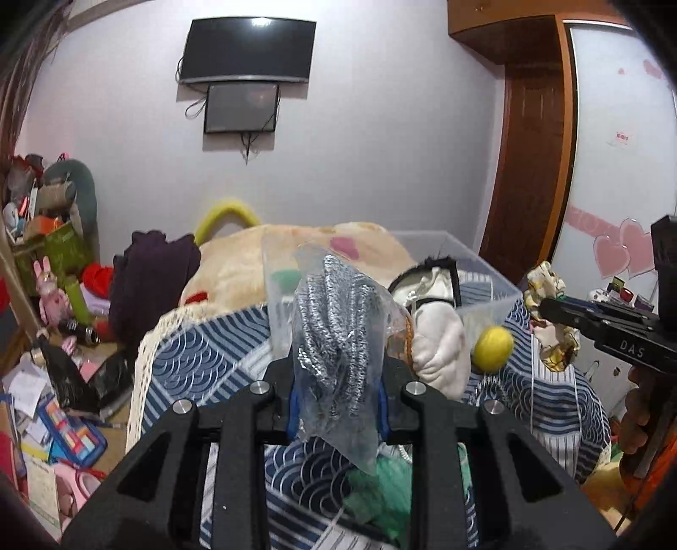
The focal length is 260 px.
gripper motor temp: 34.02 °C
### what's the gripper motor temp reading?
34.02 °C

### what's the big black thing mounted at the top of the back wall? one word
Television

### How much distance separates the camera from the point at (381, 495)?
about 125 millimeters

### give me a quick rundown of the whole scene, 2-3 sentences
A cluttered room with a table covered in a blue and white patterned cloth, holding a clear plastic bin and assorted soft items. A black gripper in front holds a clear bag with something grey and textured in it, and another gripper is visible at the right. There's a messy pile of stuff on the left, screens on the back wall, and a white door with pink hearts on the right.

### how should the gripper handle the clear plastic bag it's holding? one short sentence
Keep a gentle, steady grip so the thin plastic doesn't tear or slip.

